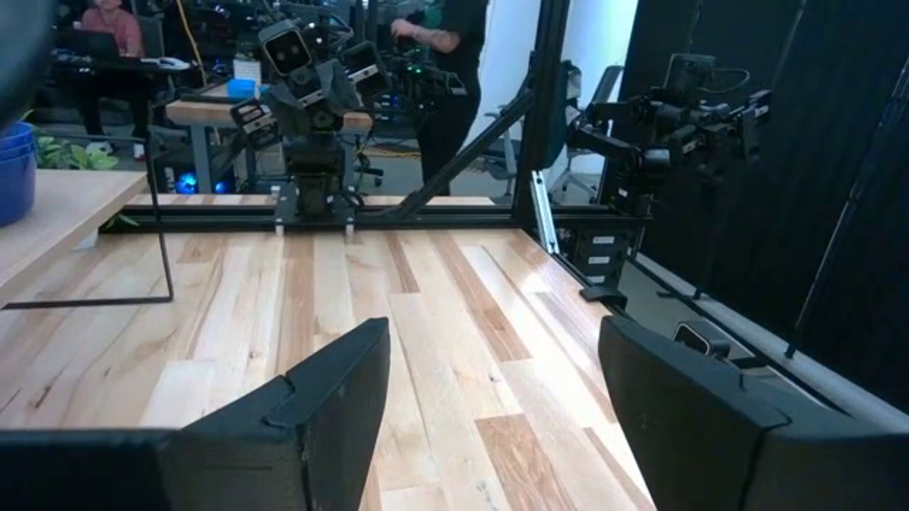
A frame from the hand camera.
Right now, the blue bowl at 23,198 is 404mm from the gripper tips.
